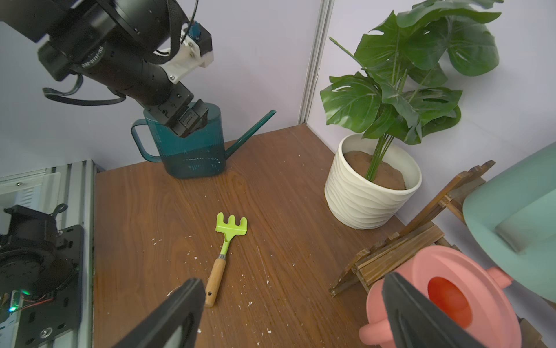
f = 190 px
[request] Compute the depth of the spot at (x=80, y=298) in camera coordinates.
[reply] Close to 13.5 in.
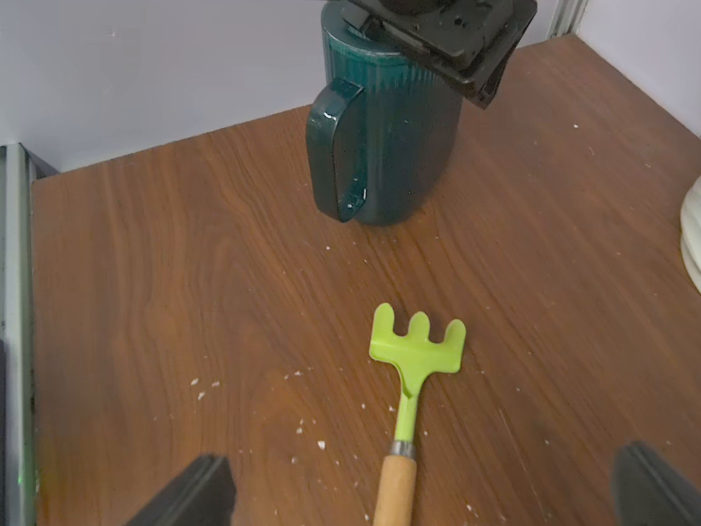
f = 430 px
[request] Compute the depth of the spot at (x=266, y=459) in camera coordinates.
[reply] Close to 12.1 in.
